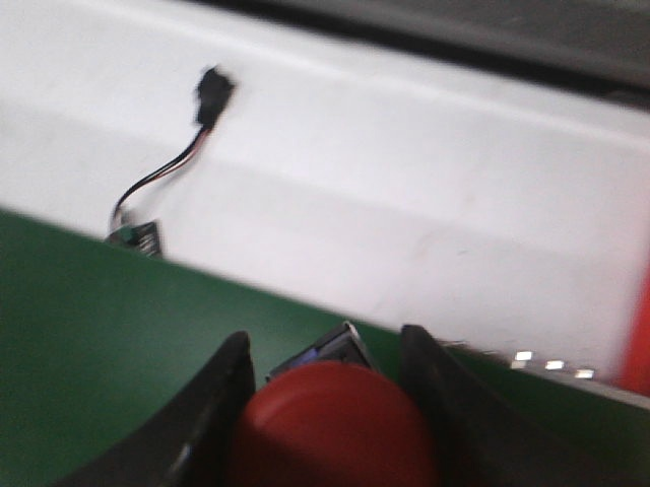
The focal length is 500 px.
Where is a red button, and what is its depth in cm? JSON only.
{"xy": [335, 425], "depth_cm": 8.4}
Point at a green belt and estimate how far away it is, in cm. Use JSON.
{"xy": [113, 356], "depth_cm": 25.8}
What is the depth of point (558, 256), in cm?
30.4
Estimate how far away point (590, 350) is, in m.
0.288
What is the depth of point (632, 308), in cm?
28.9
